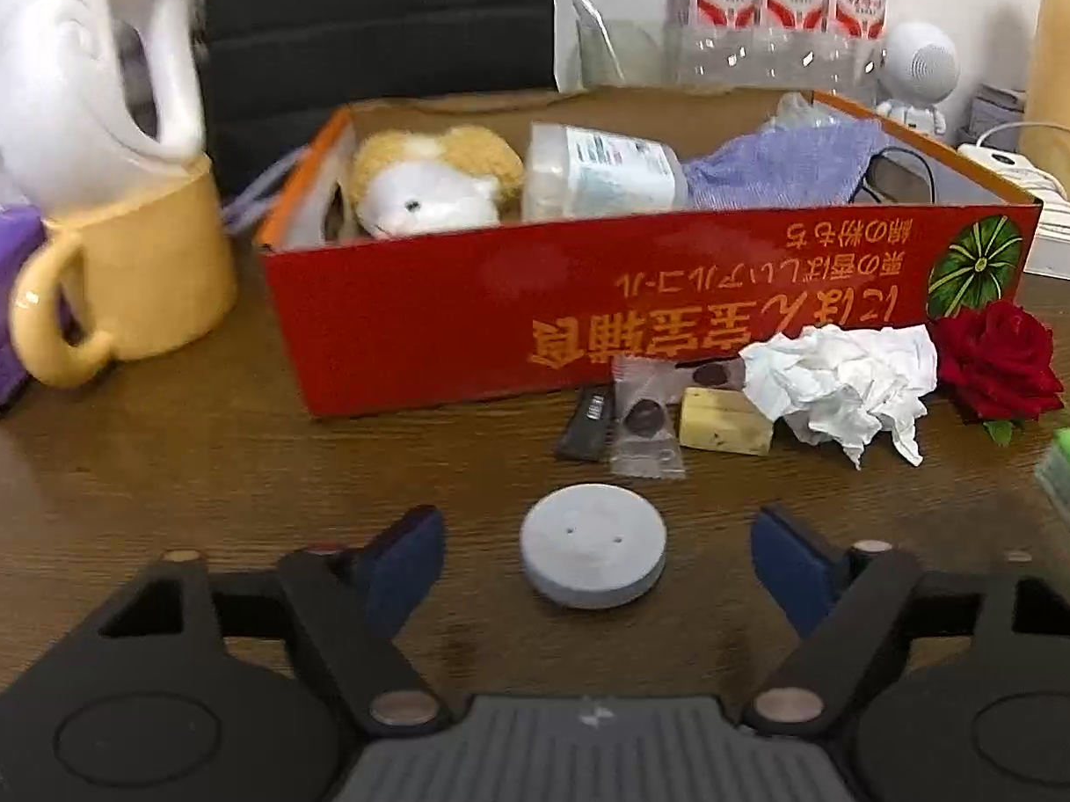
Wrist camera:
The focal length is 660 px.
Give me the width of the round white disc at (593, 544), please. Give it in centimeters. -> It's about 4.0 cm across.
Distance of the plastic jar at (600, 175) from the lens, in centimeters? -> It's roughly 32.2 cm from the lens.
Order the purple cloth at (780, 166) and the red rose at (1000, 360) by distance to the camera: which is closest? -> The red rose.
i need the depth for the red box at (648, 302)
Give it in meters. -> That's 0.229 m.
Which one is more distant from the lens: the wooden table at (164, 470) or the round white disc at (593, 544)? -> It would be the wooden table.
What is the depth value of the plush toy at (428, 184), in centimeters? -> 30.7 cm.
